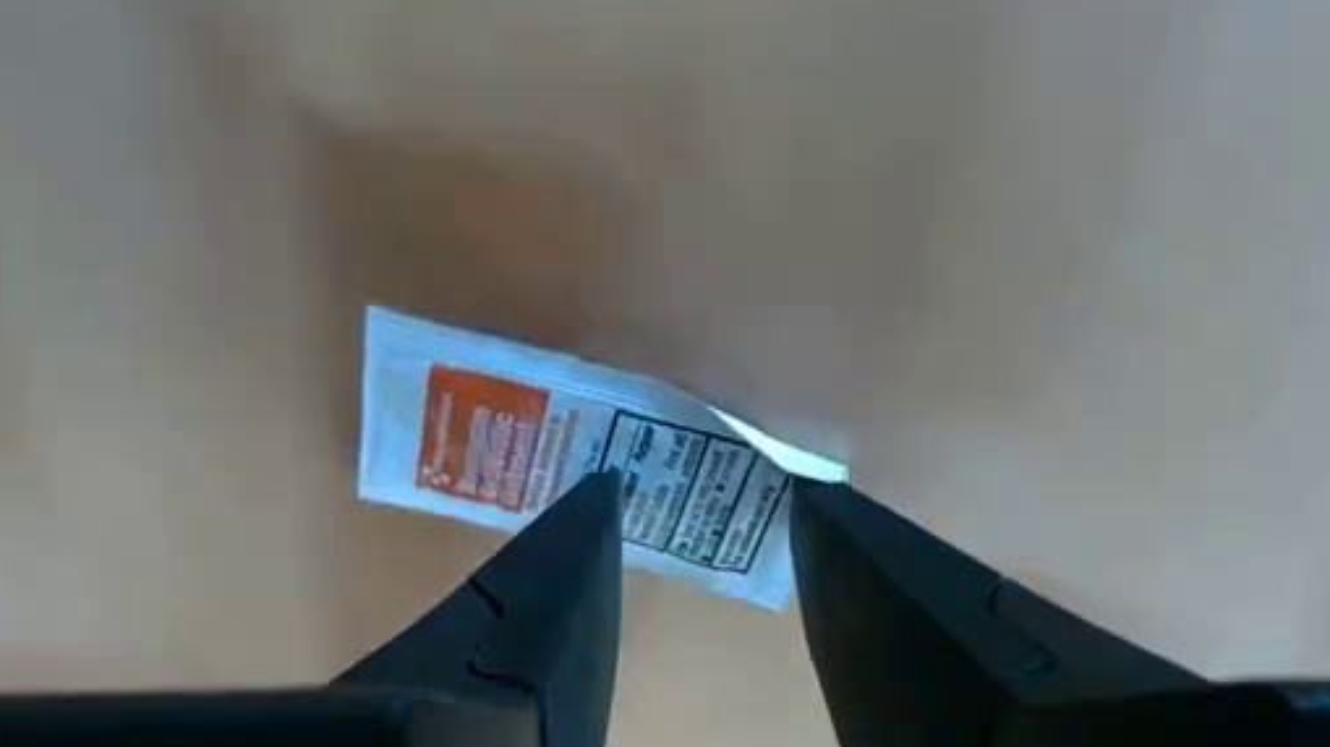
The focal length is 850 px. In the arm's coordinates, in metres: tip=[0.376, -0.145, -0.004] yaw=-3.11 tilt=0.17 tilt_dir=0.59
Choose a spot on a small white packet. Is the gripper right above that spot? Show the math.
Small white packet: at (568, 453)
Spot straight below the gripper: (718, 501)
Error right in the image ≈ -0.020 m
Error up in the image ≈ 0.005 m
Image right, in the arm's axes = (cos(yaw), sin(yaw)) = (cos(-3.11), sin(-3.11)) = (-1.000, -0.032)
Image up, in the arm's axes = (-sin(yaw), cos(yaw)) = (0.032, -1.000)
Move = error right × image right + error up × image up = -0.020 × (-1.000, -0.032) + 0.005 × (0.032, -1.000) = (0.020, -0.004) m
New position = tip + move = (0.376, -0.145) + (0.020, -0.004) = (0.396, -0.149) m
Length of the move = √(0.020² + (-0.004)²) = 0.02040 m
Lined up (within 0.02 m)? 0.02040 ≥ 0.02, so no
